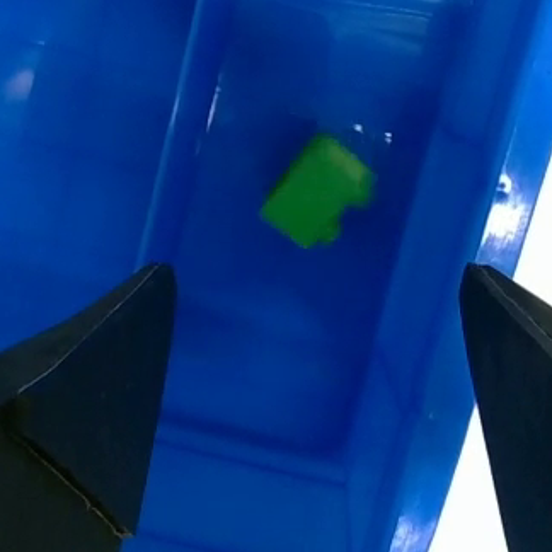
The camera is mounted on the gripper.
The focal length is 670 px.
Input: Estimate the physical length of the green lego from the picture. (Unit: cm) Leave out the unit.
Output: 3.2
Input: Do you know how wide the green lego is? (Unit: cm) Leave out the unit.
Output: 2.1
